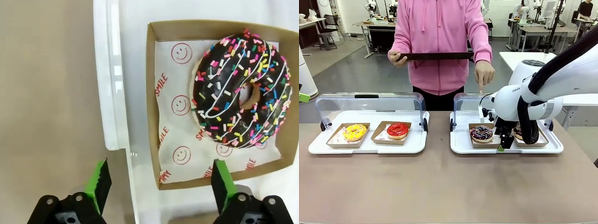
Question: Estimate the distance between the camera and the spot at <82, 107>. Reply in plain English.
Answer: Around 174 millimetres.

Question: Estimate the distance between the camera and the spot at <71, 55>. Reply in plain English.
Answer: Around 163 millimetres.

Question: Estimate the distance between the camera and the box @ <152, 84>. Reply in plain English.
Answer: Around 156 millimetres.

Question: Estimate the distance between the camera and the spot at <165, 64>. Reply in plain English.
Answer: Around 163 millimetres.

